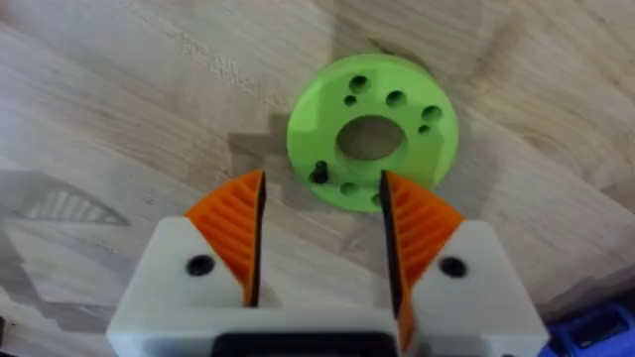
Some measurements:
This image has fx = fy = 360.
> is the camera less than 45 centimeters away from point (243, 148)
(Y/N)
Y
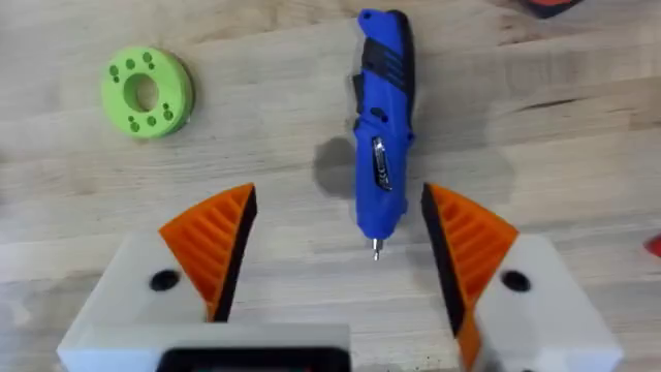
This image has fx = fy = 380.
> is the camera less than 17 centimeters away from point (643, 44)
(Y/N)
N
